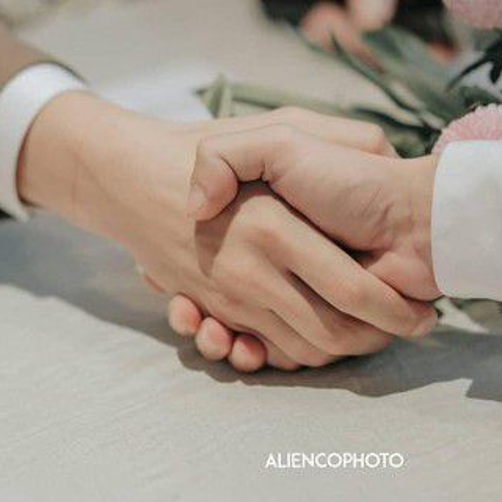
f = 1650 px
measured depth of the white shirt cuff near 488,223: 82.4 cm
